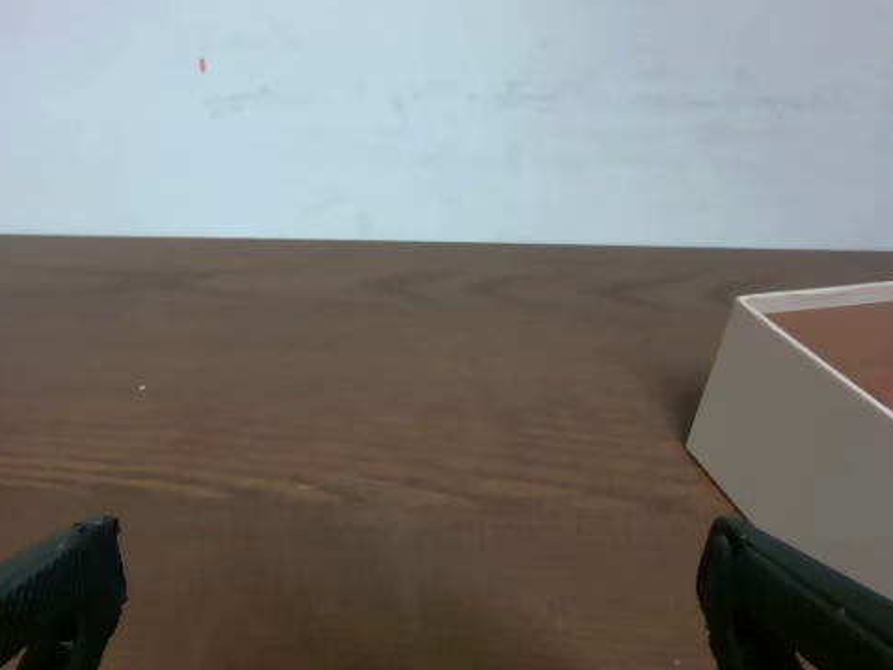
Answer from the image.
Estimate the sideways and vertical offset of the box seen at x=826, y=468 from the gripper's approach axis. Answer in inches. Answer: It's 7.2 in right and 3.6 in down in the gripper's frame.
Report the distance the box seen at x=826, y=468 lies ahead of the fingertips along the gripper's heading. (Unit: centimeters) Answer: 13.5 cm more.
